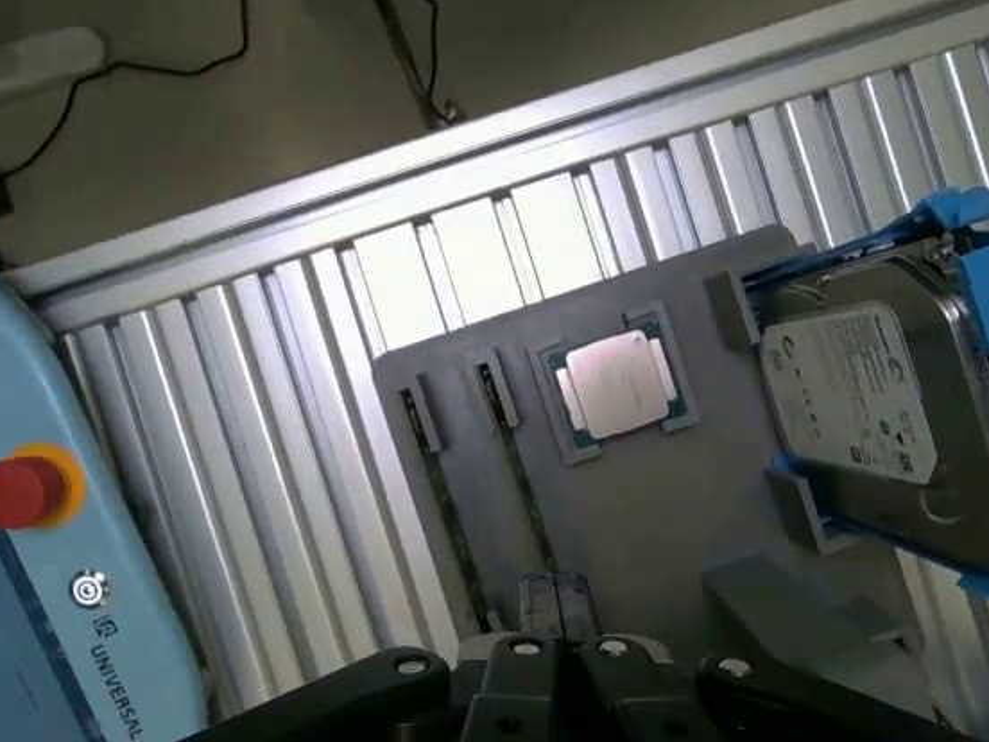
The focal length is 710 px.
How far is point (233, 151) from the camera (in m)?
1.208
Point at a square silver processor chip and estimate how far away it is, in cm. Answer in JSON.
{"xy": [624, 382], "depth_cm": 31.6}
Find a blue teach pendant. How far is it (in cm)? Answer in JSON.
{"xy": [18, 552], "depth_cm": 30.4}
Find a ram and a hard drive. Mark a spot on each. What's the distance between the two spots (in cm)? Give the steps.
Ram: at (522, 465), depth ≈ 33.1 cm
Hard drive: at (889, 413), depth ≈ 22.6 cm
Difference in the image plane ≈ 11.9 cm
Depth difference = 33.1 - 22.6 = 10.5 cm
Straight-line distance = √(difference in the image plane² + depth difference²) = √(11.9² + 10.5²) = 15.9 cm
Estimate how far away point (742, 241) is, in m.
0.330
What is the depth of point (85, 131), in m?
1.217
